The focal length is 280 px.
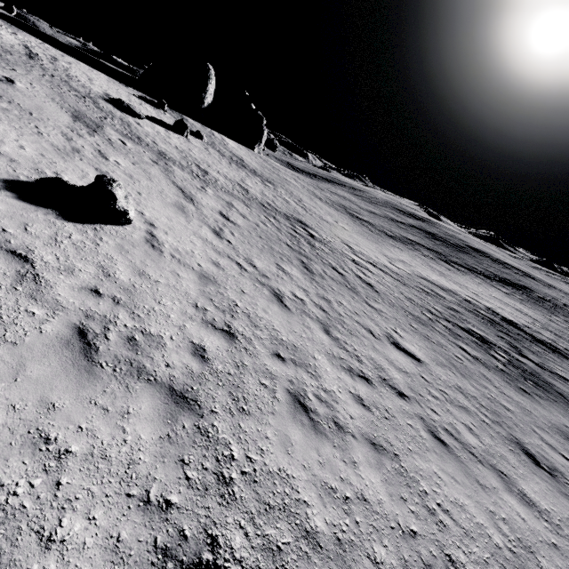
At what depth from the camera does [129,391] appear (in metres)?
4.30

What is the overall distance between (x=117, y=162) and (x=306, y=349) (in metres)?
11.1

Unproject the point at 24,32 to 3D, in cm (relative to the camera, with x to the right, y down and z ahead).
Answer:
(-2034, -1971, 2225)

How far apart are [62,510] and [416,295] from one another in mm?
20018

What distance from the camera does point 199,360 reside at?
554cm

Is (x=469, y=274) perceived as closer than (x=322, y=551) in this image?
No

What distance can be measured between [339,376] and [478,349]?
11866 millimetres

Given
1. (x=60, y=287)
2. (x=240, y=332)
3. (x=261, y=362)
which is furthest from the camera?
(x=240, y=332)

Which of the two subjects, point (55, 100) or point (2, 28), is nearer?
point (55, 100)

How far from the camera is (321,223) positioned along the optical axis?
26641 millimetres

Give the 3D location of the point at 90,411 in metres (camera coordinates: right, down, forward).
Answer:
(-2.60, 1.70, 3.81)

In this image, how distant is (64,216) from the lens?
273 inches

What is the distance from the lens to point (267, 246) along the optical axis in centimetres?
1336

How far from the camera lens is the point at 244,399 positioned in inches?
209

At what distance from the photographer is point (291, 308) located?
9.35m

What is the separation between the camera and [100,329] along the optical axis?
492 cm

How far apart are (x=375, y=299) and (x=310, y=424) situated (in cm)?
1026

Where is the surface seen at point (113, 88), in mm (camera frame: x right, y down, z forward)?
(-14766, -16914, 24547)

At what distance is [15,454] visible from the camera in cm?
308

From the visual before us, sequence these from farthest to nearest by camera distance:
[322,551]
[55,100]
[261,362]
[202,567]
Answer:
[55,100]
[261,362]
[322,551]
[202,567]

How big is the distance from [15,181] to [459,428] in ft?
44.3

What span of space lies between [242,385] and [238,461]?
146cm
